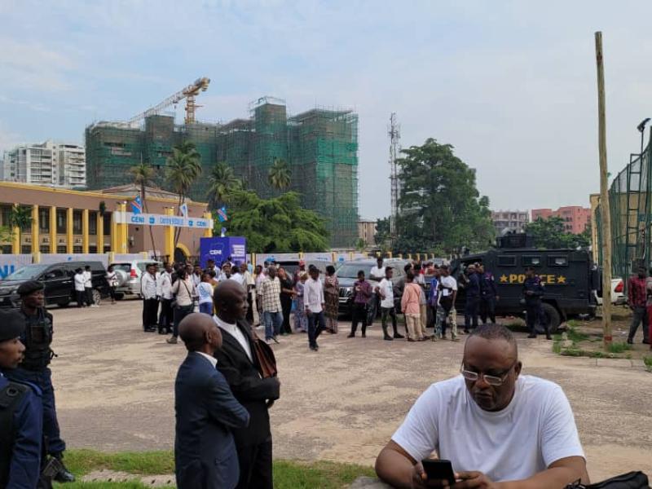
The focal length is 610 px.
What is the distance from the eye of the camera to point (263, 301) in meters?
13.3

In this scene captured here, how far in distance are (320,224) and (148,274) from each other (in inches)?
1693

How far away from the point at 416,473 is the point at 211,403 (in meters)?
1.30

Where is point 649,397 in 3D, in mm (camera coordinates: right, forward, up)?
(4287, 8094, -2022)

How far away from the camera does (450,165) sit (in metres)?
77.2

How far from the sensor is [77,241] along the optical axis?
5319cm

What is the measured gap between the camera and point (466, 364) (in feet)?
7.92

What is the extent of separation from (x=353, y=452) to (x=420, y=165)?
74.5 metres

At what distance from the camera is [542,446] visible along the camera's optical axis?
2432 mm

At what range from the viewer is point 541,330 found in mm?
15172

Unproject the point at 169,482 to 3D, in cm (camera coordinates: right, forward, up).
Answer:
(-127, 496, -193)

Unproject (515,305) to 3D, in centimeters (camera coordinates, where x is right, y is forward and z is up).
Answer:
(467, 1506, -150)

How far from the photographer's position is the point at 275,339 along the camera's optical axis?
1331 cm

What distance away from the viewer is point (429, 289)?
1630cm

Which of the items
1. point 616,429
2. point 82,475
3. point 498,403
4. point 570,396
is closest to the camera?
point 498,403

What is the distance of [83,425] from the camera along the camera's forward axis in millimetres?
6992

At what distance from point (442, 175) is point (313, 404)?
71.7 meters

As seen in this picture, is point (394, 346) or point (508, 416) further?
point (394, 346)

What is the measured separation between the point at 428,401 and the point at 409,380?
689cm

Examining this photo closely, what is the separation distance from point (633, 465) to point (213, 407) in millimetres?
4097

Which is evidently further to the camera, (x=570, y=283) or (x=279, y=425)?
(x=570, y=283)

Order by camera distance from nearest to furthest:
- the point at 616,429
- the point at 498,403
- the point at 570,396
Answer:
the point at 498,403, the point at 616,429, the point at 570,396

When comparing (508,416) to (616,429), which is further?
(616,429)
